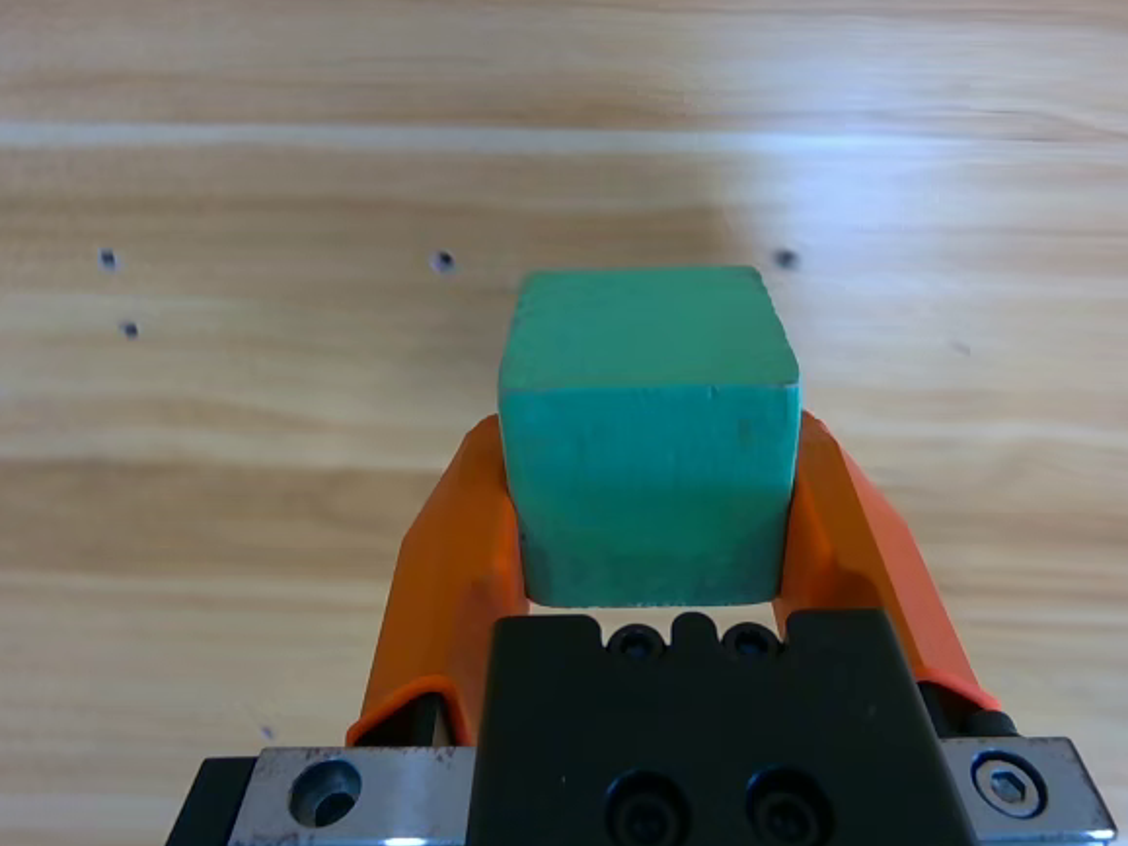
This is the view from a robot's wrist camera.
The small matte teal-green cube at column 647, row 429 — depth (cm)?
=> 10.5
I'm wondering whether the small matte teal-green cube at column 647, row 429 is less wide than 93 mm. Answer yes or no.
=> yes
